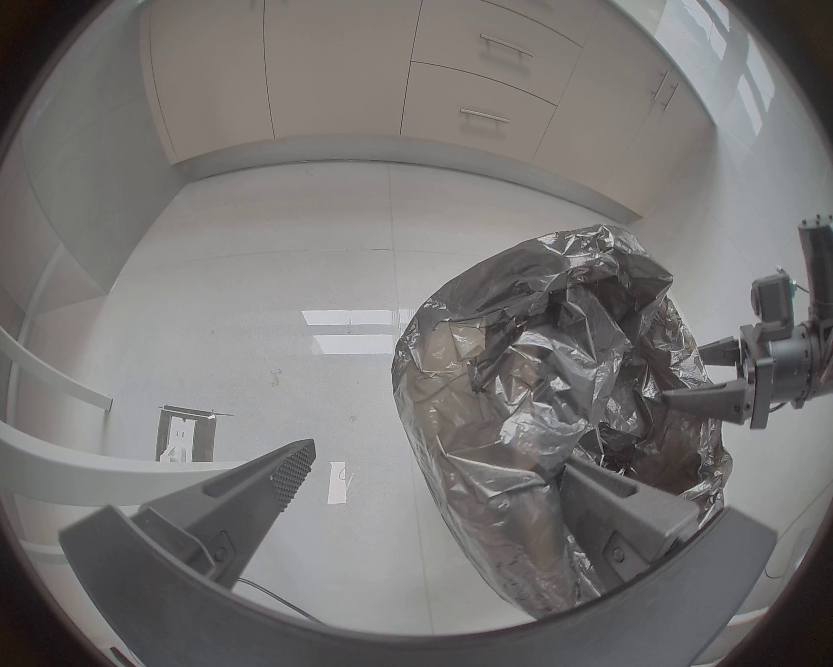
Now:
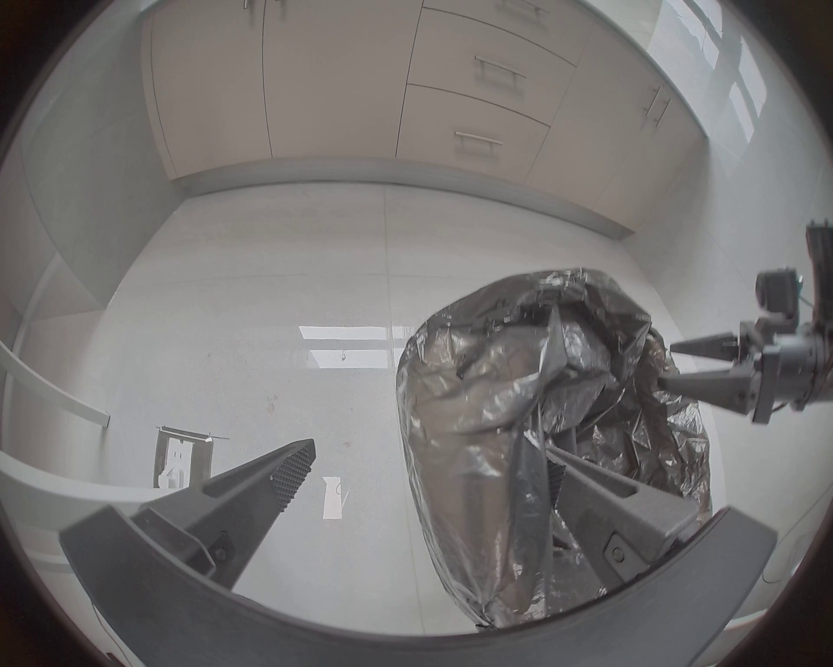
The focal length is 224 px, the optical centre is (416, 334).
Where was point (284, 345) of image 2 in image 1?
[288, 320]
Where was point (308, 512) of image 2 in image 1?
[313, 488]
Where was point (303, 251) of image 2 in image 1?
[307, 228]
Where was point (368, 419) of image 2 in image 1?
[374, 392]
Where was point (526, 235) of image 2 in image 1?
[533, 215]
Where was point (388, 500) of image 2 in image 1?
[395, 475]
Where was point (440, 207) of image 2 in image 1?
[446, 185]
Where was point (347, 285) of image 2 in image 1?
[352, 260]
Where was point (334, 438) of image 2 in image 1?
[340, 412]
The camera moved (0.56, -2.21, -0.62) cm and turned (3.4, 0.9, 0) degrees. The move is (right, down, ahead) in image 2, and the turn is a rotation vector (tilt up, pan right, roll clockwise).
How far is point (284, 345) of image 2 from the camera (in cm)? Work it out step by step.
Same point in image 1: (288, 320)
Lens distortion: too large to triangulate
Depth by eye: about 33.8 cm
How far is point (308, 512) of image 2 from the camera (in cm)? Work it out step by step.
Same point in image 1: (313, 488)
Lens distortion: too large to triangulate
Depth by eye: about 22.3 cm
